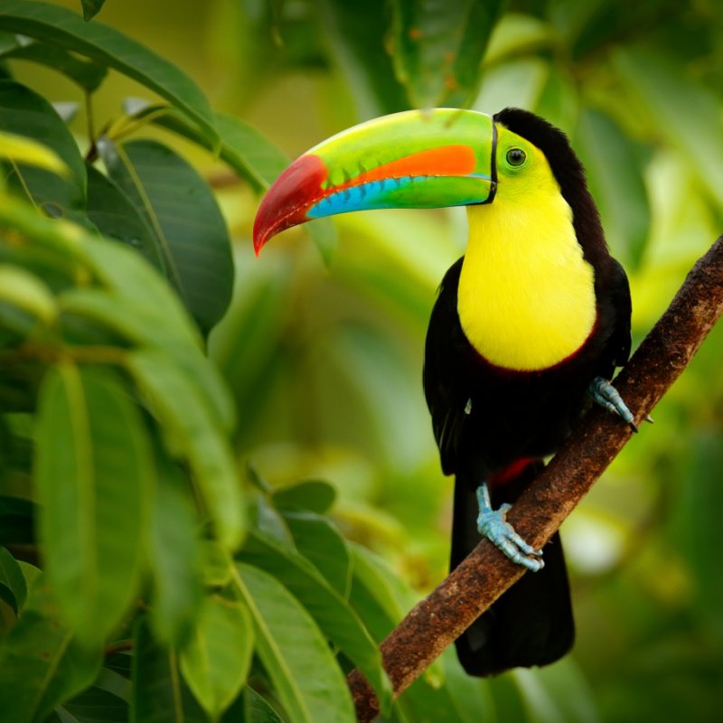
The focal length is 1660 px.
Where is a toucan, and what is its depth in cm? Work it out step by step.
Position in the image: (493, 324)
Edges: (444, 112), (561, 654)
Apparent size = √((561 - 444)² + (654 - 112)²) = 554 px
Real size ≈ 32.9 cm
Depth = focal length × real size / apparent size = 1660 × 32.9 / 554 = 98.6 cm
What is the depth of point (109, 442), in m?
0.66
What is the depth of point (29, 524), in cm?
83.5
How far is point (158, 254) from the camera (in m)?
0.88
